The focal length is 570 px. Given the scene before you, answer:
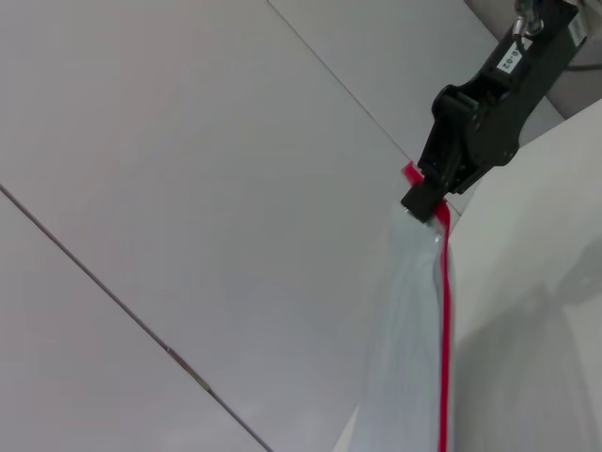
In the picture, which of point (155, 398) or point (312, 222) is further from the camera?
point (312, 222)

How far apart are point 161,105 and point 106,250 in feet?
0.44

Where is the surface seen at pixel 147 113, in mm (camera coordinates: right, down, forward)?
(-121, -94, 471)

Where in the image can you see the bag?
(404, 321)

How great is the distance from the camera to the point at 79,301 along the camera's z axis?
0.40 meters

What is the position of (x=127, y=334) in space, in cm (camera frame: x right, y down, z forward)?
(-11.8, 7.5, 40.6)

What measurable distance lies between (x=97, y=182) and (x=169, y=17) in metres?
0.17

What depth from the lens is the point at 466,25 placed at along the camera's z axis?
2.071 feet

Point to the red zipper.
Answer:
(444, 330)

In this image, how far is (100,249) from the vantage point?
41.9 centimetres

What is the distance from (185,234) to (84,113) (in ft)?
0.40

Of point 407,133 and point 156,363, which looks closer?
point 156,363

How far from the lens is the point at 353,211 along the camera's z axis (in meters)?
0.53

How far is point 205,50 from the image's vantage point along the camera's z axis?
1.678 ft

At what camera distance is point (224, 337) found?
1.444ft

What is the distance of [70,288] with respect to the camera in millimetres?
398

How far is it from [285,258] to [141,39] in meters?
0.22

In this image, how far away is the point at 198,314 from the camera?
0.44m
